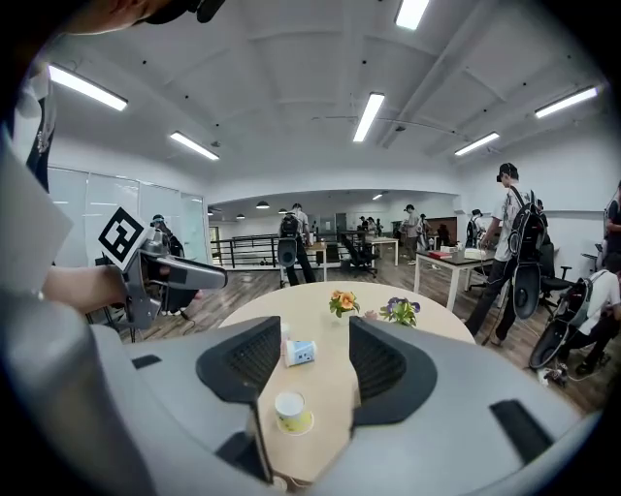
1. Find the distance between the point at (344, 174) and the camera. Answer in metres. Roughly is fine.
3.6
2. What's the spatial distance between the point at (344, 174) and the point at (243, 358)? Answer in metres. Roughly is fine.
4.1
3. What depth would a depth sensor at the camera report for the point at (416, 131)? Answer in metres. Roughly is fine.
2.5
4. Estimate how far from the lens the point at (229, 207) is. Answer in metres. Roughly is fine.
4.6
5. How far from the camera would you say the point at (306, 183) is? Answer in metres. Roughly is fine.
3.6
